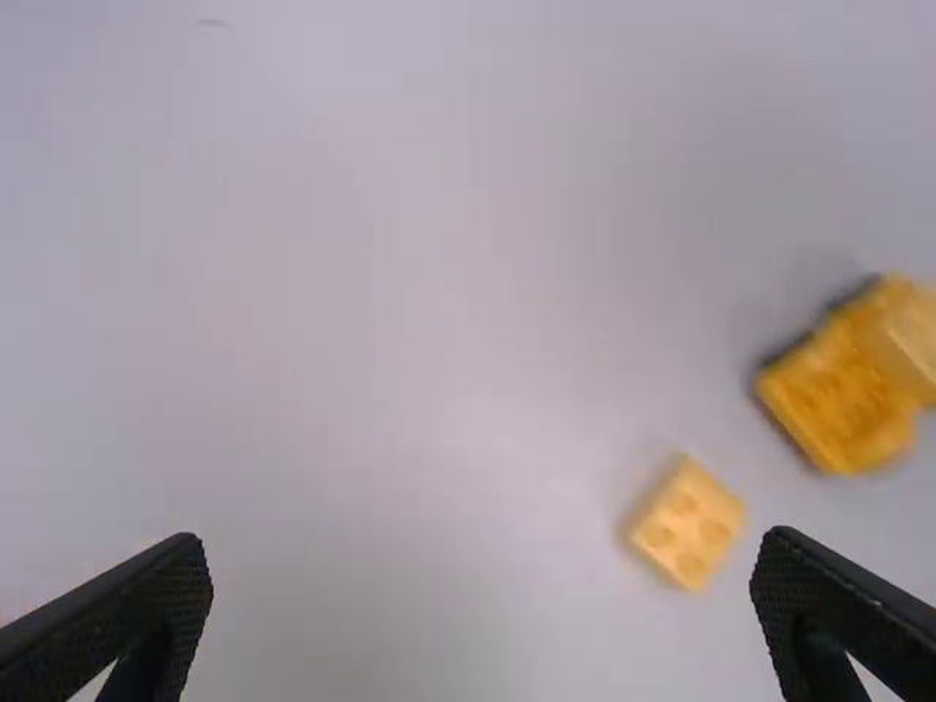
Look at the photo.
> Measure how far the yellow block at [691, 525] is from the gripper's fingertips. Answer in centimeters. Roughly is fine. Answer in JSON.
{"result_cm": 15}
